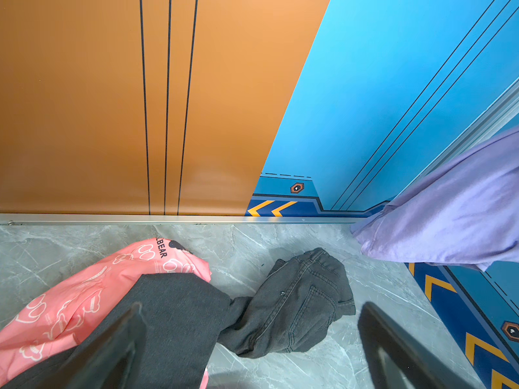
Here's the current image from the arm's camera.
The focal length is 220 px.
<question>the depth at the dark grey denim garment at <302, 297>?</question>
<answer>45.7 centimetres.</answer>
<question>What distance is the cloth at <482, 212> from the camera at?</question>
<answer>43.4 centimetres.</answer>
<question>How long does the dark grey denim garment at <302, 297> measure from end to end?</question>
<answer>30.1 centimetres.</answer>
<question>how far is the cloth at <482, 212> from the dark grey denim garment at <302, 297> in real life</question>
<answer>39.2 centimetres.</answer>
